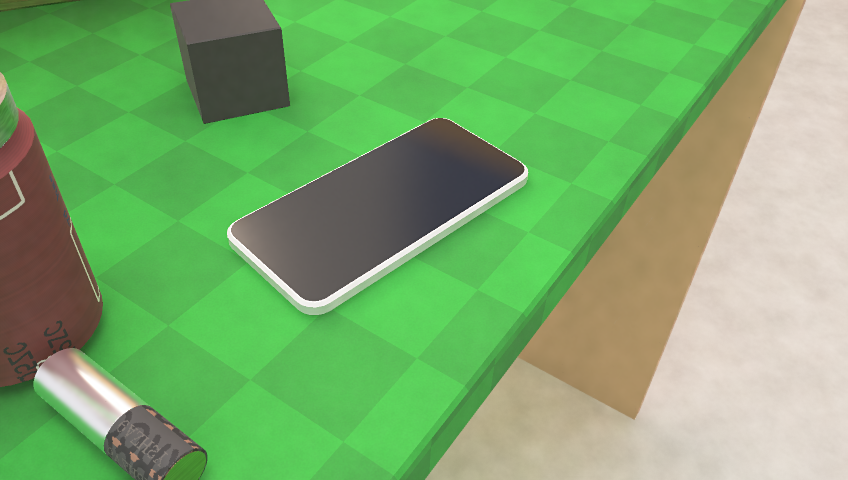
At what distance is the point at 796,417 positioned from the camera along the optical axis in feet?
3.609

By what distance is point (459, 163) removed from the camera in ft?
1.248

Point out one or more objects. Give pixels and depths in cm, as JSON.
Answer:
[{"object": "battery", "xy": [117, 419], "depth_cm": 24.9}, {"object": "phone", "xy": [374, 213], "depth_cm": 35.0}]

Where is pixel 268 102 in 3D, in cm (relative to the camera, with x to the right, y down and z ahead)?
(-9.0, -7.9, 42.1)

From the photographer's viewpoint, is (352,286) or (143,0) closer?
(352,286)

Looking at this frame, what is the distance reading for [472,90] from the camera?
1.471 feet

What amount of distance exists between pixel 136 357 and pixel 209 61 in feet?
0.566

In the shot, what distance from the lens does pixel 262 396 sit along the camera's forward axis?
11.10 inches

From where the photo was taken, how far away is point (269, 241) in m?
0.333

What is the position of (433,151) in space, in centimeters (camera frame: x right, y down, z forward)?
(0.5, -4.7, 38.7)

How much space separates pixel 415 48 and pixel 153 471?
330 millimetres

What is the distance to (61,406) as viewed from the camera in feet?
0.849

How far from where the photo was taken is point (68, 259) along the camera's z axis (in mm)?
271

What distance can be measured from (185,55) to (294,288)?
17.2 cm

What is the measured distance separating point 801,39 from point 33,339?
216.4 centimetres

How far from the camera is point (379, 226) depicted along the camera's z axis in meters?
0.343

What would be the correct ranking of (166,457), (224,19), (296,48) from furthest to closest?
(296,48) > (224,19) > (166,457)
